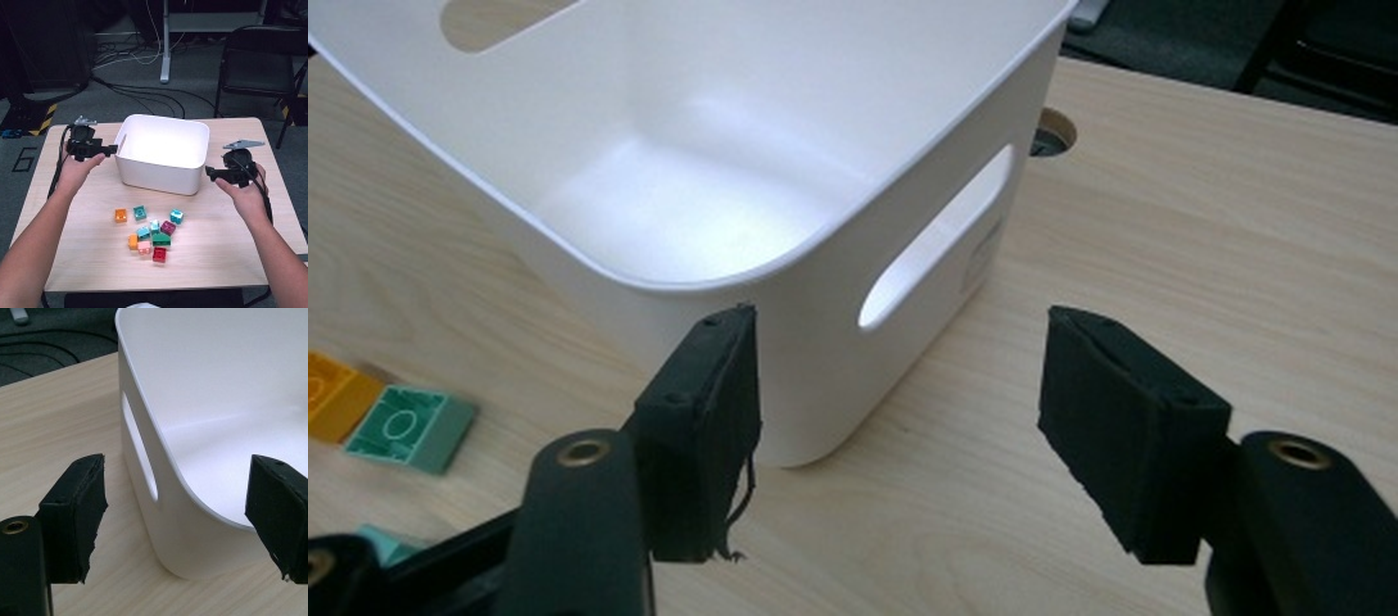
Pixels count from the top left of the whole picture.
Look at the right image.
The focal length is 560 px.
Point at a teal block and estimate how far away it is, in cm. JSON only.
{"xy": [409, 426], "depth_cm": 24.7}
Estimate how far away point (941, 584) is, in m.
0.212
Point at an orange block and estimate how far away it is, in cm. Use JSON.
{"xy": [334, 392], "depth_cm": 24.7}
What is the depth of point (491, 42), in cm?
44.5
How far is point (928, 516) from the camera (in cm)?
22.6
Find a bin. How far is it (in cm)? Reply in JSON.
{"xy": [822, 373], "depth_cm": 17.6}
